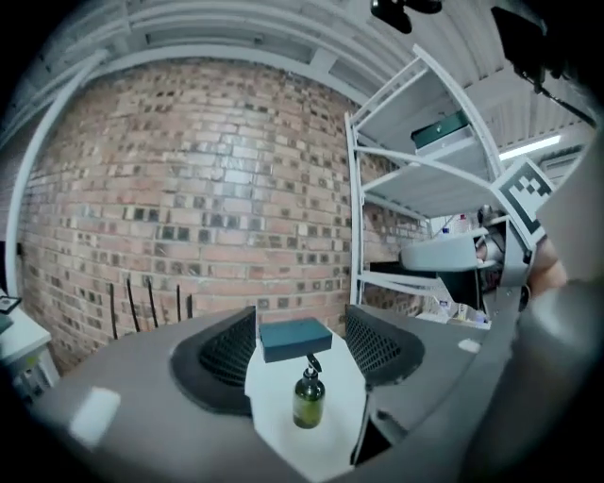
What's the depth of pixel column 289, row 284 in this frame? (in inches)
22.1 inches

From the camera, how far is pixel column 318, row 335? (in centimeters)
43.7 centimeters

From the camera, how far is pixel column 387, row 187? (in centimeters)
61.3 centimeters

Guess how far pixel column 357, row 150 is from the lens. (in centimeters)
67.2 centimeters

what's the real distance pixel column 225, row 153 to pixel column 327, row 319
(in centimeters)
86.5 centimeters

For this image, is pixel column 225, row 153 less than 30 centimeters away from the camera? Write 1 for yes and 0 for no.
0

